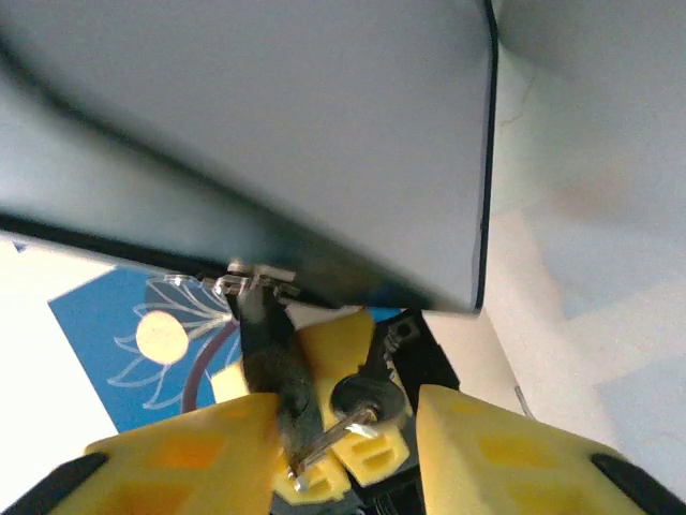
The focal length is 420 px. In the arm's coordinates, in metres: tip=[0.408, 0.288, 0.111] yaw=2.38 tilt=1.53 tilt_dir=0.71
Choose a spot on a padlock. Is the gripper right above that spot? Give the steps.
Padlock: pixel (277, 376)
Where the gripper would land: (346, 408)
Gap right in the picture ≈ -0.009 m
Gap up in the picture ≈ -0.008 m, ignoring height (the point only appears above the landing spot because of the viewpoint)
Picture right, in the arm's axes = (cos(yaw), sin(yaw)) = (cos(2.38), sin(2.38)) = (-0.724, 0.690)
Picture up, in the arm's axes = (-sin(yaw), cos(yaw)) = (-0.690, -0.724)
Move = gap right × picture right + gap up × picture up = -0.009 × (-0.724, 0.690) + (-0.008) × (-0.690, -0.724) = (0.012, 0.000) m
Target = tip + move = (0.408, 0.288) + (0.012, 0.000) = (0.420, 0.288) m
Length of the move = √(0.012² + 0.000²) = 0.012 m
Lined up (within 0.02 m)? 0.012 < 0.02, so yes
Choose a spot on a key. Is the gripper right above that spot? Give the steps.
Key: pixel (364, 400)
Where the gripper would land: (346, 408)
Gap right in the picture ≈ 0.012 m
Gap up in the picture ≈ -0.015 m
Picture right, in the arm's axes = (cos(yaw), sin(yaw)) = (cos(2.38), sin(2.38)) = (-0.724, 0.690)
Picture up, in the arm's axes = (-sin(yaw), cos(yaw)) = (-0.690, -0.724)
Move = gap right × picture right + gap up × picture up = 0.012 × (-0.724, 0.690) + (-0.015) × (-0.690, -0.724) = (0.002, 0.019) m
Target = tip + move = (0.408, 0.288) + (0.002, 0.019) = (0.410, 0.307) m
Length of the move = √(0.002² + 0.019²) = 0.019 m
Lined up (within 0.02 m)? 0.019 < 0.02, so yes
